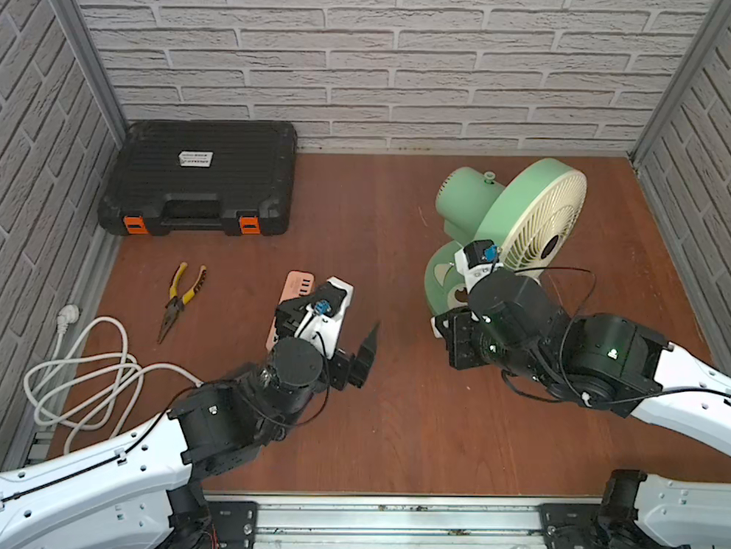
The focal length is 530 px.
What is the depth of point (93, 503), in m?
0.479
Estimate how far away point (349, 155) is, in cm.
122.6
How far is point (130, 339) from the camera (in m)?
0.923
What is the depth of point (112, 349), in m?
0.932
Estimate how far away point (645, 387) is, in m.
0.459
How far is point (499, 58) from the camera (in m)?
1.077
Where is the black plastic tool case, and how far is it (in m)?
(200, 175), 1.095 m
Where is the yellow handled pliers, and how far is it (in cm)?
(175, 303), 97.5 cm
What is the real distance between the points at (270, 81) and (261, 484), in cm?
74.5
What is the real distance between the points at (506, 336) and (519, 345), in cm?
1.6
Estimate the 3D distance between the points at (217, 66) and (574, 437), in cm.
94.2
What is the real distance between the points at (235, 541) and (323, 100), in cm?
81.4
